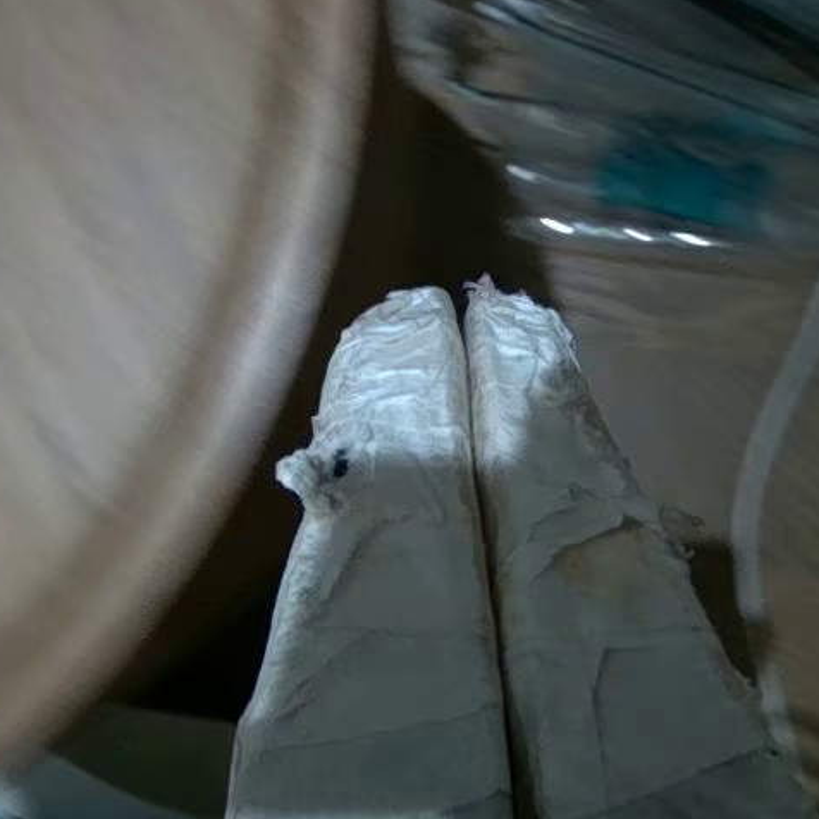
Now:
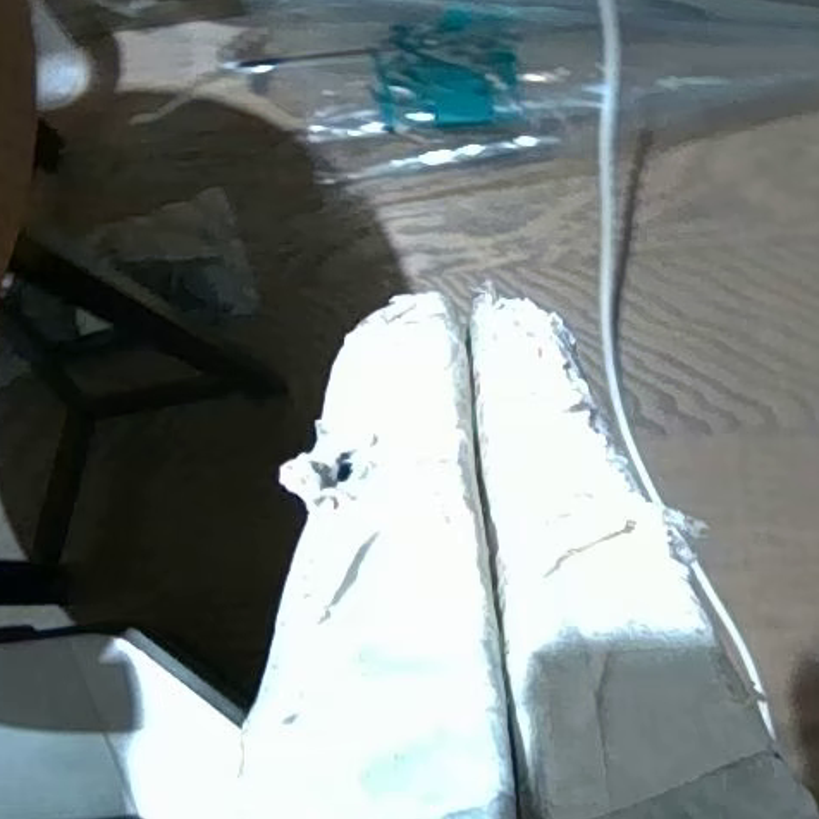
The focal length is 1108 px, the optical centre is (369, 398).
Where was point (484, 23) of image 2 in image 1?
[751, 136]
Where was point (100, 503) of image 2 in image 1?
hidden
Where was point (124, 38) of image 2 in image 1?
out of view
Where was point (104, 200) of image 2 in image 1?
hidden
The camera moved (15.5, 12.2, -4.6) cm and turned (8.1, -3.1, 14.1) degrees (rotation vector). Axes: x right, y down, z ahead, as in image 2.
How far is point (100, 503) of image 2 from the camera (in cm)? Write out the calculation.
Match in image 1: hidden, so can't triangulate
Depth by eye: about 86.3 cm
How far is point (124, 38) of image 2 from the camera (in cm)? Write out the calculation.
Match in image 1: out of view, so can't triangulate
Depth by eye: about 92.3 cm
